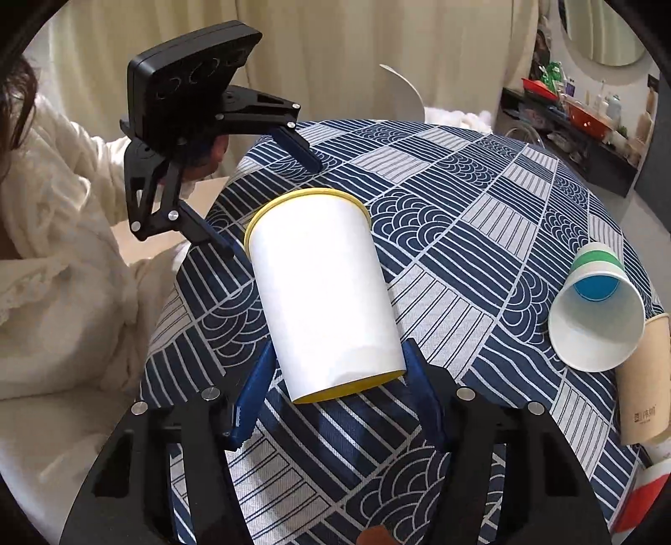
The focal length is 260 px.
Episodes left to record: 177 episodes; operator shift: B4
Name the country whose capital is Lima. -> Lima is the capital of Peru.
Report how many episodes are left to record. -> There are 177 episodes left to record.
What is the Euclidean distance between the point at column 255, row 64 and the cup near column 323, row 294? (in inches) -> About 47.4 inches.
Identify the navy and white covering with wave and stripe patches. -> It is a patterned tablecloth.
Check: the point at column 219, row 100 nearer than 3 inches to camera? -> No.
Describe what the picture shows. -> A gripper reaches around a white cylinder with yellow rims on a table with a navy patterned cloth, with paper cups to the right and a person in pale clothing beside another black gripper on the left.
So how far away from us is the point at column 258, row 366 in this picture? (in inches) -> About 3.7 inches.
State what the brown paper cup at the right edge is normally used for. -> Holding drinks
